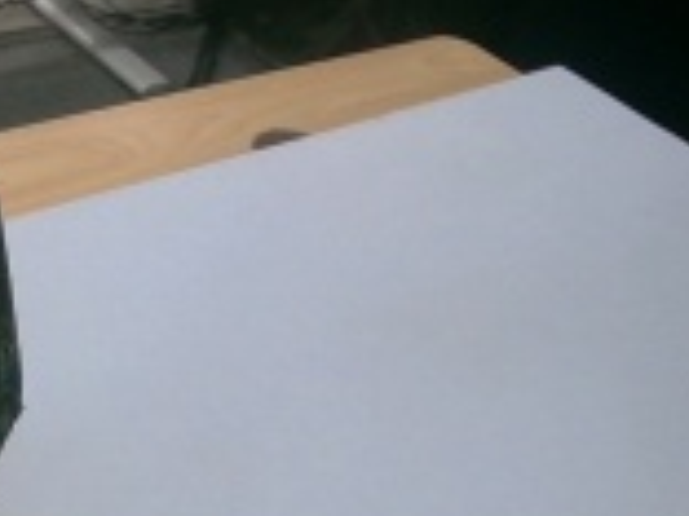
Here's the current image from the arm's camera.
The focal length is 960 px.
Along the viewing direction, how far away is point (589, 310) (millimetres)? 496 millimetres
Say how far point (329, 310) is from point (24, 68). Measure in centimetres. 170.1 centimetres
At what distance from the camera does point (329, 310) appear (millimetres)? 448 millimetres
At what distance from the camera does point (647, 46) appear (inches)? 56.7 inches
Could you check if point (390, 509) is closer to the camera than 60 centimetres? yep
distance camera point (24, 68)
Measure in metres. 1.966 metres
